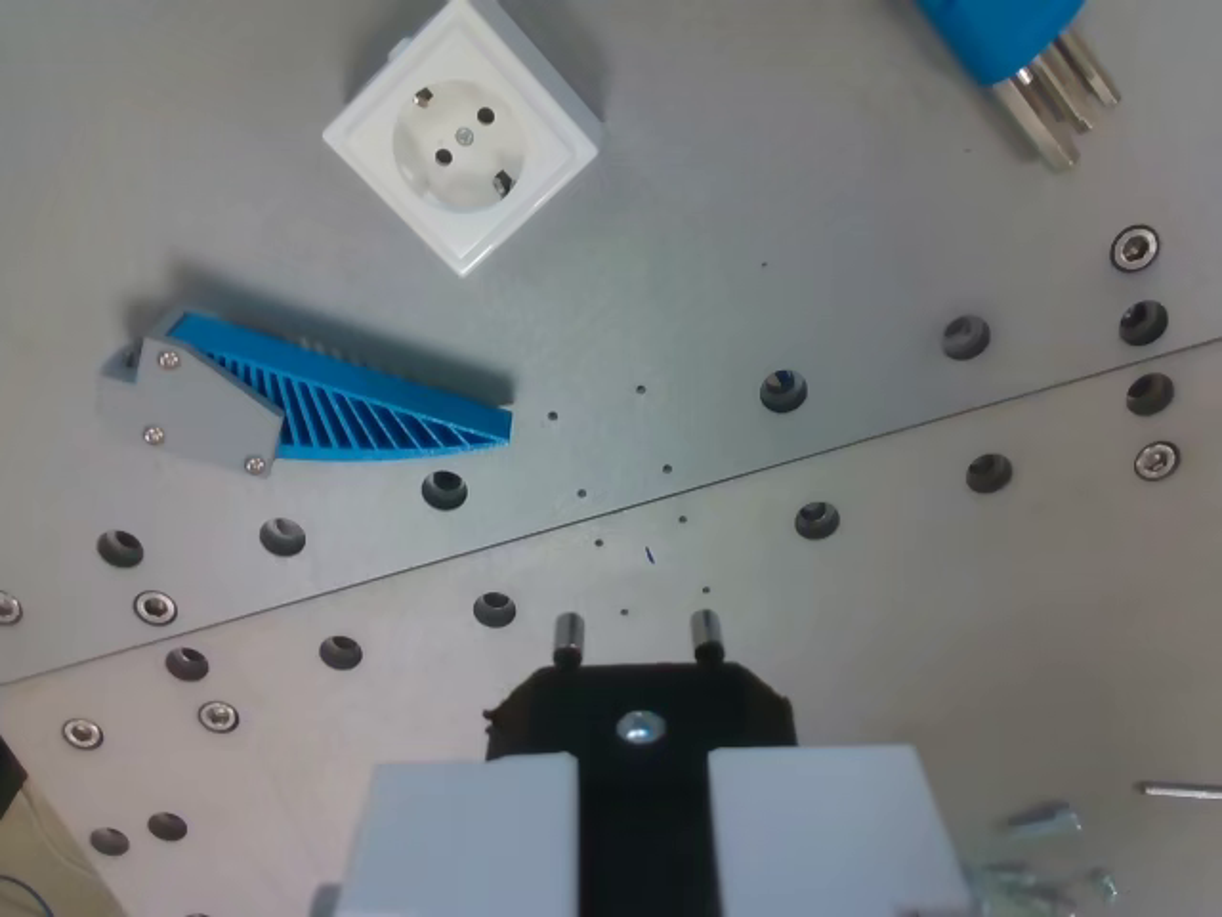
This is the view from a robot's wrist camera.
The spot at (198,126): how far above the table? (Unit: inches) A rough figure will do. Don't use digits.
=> zero inches
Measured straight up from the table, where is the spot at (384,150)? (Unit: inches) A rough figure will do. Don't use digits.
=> two inches
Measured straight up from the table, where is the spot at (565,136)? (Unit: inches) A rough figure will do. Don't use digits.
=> two inches
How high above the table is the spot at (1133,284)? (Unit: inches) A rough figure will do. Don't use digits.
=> zero inches
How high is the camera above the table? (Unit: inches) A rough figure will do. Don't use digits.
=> sixteen inches
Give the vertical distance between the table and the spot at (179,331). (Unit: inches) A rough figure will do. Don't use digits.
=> one inch
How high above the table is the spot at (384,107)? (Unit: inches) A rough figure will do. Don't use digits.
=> two inches
